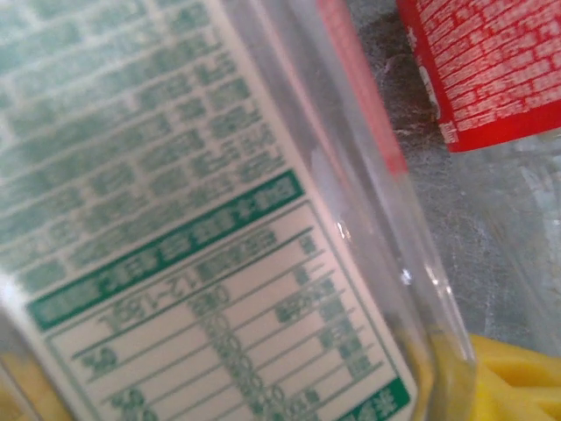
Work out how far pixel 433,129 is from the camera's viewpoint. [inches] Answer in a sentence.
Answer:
The estimated depth of pixel 433,129 from the camera is 4.0 in.
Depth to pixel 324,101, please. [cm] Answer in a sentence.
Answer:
Pixel 324,101 has a depth from the camera of 9.6 cm.
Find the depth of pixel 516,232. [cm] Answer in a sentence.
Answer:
The camera is separated from pixel 516,232 by 10.5 cm.
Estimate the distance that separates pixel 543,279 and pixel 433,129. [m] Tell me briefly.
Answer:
Straight-line distance, pixel 543,279 to pixel 433,129: 0.059 m.
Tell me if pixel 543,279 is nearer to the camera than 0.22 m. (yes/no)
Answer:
Yes
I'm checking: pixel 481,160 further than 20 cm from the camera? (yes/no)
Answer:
No
